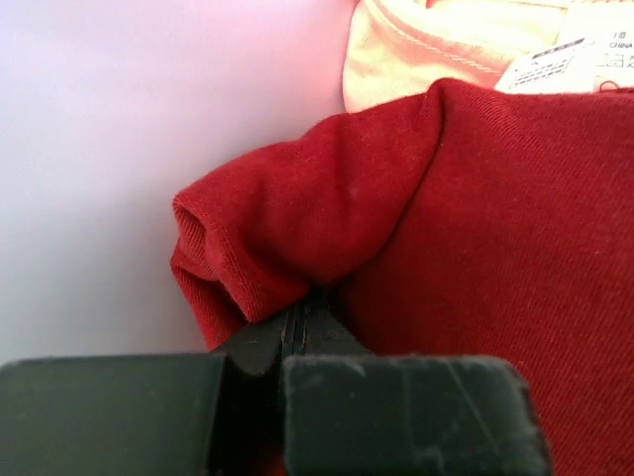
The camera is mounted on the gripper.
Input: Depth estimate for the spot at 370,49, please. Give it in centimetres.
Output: Somewhere near 14.0 cm.
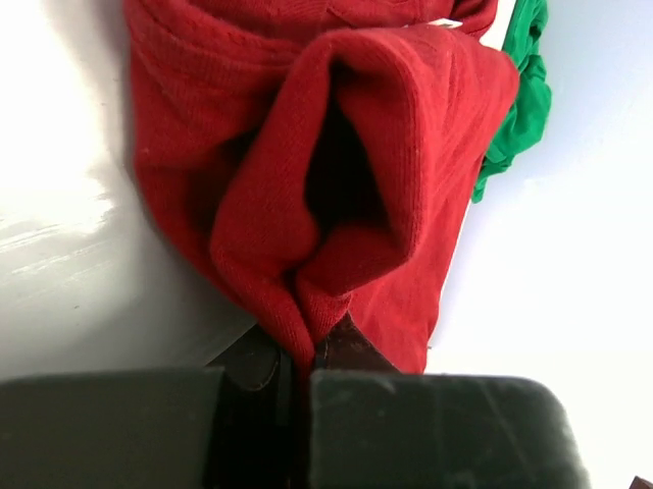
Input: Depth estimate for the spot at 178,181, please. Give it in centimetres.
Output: Somewhere near 8.3 cm.
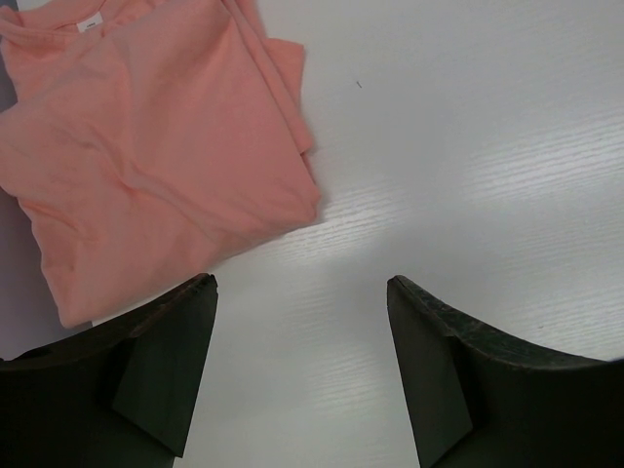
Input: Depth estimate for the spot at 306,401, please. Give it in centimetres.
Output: Somewhere near 30.6 cm.
